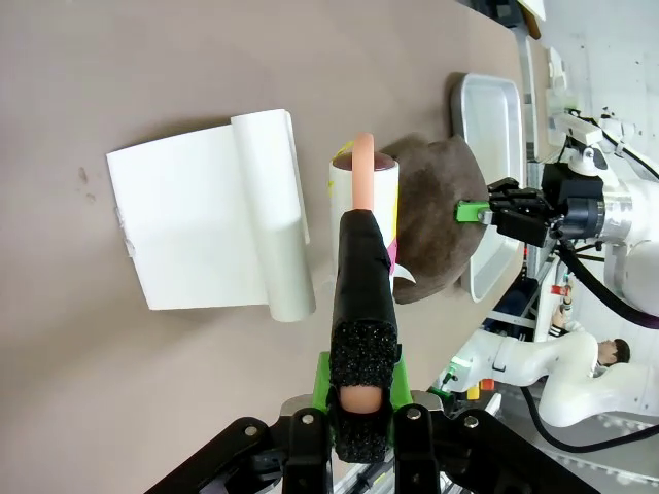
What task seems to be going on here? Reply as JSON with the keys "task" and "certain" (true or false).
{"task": "robot arms handling objects on a table", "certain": false}
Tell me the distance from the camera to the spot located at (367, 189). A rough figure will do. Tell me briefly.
That's 18 cm.
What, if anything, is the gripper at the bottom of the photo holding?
a black-wrapped stick-like object with a peach-coloured tip
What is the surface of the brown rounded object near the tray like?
soft and fuzzy-looking
